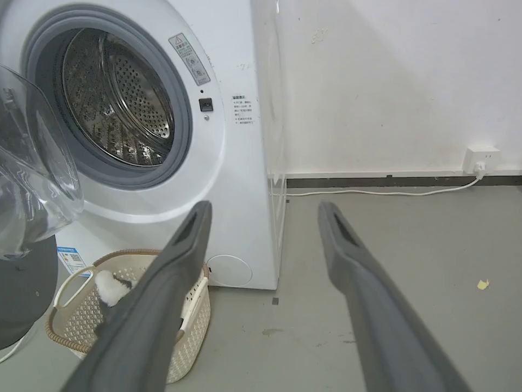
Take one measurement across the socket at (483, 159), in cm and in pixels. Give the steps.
Real span ≈ 11.3 cm
Opposite edges: (464, 159), (499, 160)
Apparent span = √((499 - 464)² + (160 - 159)²) = 35 px
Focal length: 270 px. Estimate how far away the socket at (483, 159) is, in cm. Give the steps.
Depth = focal length × real span / apparent span = 270 × 11.3 / 35 = 87.2 cm
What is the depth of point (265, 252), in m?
0.593
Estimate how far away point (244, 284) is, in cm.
66.3
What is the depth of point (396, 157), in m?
0.978
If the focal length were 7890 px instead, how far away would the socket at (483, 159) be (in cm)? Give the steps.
Depth = focal length × real span / apparent span = 7890 × 11.3 / 35 = 2547.3 cm
